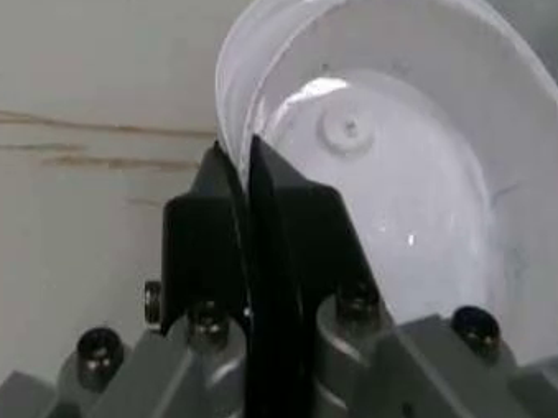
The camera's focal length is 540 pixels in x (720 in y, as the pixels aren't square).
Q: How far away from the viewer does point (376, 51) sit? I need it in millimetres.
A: 165 millimetres
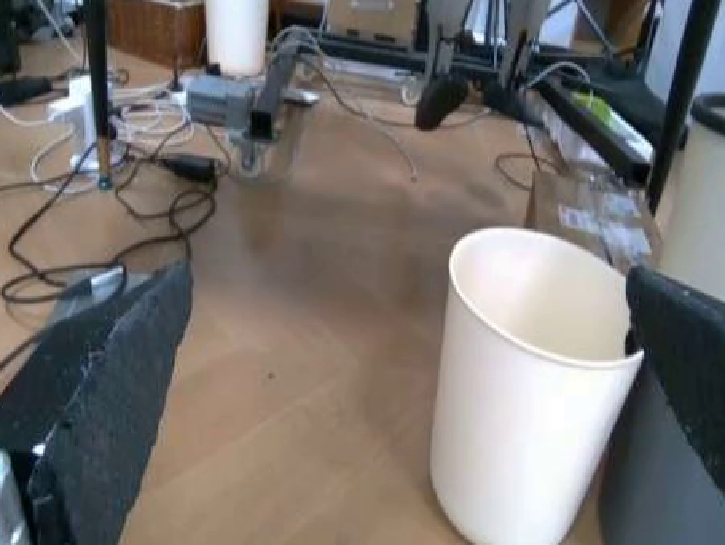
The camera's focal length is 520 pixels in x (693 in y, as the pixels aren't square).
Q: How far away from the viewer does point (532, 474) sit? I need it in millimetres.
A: 553 millimetres
